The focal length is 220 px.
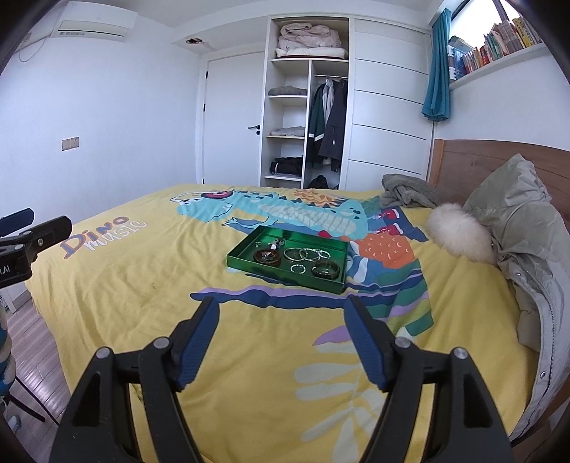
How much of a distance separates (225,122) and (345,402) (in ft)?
9.133

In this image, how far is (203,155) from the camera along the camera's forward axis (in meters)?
2.591

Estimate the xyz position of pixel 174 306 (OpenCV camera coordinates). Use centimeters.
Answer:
(-23.2, 14.6, 41.8)

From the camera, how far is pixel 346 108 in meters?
1.446

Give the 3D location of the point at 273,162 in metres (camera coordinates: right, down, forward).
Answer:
(-0.083, -0.755, 2.040)

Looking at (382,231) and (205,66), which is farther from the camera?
(205,66)

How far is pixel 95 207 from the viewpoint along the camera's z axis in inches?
54.02

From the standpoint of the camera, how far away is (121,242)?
628mm

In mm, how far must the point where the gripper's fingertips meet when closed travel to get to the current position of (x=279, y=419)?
233

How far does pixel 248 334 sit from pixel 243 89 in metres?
2.625

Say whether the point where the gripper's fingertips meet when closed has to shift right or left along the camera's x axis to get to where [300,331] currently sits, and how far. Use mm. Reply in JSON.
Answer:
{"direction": "right", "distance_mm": 34}

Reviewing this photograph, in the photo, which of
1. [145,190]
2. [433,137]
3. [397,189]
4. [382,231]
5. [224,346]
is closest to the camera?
[224,346]

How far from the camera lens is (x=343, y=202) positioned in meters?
1.167

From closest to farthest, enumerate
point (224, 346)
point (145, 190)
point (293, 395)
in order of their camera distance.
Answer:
point (293, 395)
point (224, 346)
point (145, 190)

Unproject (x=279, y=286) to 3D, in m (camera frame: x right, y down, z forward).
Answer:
(-0.005, 0.110, 0.509)

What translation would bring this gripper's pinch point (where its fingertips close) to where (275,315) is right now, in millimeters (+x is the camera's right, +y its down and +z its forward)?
(-14, 118, 297)

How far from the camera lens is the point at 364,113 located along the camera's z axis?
56.09 inches

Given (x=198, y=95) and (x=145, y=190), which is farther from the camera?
(x=198, y=95)

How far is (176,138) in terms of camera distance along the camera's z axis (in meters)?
2.169

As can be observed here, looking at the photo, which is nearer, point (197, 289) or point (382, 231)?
point (197, 289)

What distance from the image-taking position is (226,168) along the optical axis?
8.468 ft

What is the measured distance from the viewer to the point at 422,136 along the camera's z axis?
1343 mm

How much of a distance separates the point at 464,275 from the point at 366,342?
0.431 metres

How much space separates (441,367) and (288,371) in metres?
0.291

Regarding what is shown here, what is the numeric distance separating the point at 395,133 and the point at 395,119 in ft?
0.384

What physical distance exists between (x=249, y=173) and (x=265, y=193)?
4.562 feet

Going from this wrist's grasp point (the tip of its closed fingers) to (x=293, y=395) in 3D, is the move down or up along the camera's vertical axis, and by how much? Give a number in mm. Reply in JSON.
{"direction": "down", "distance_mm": 193}
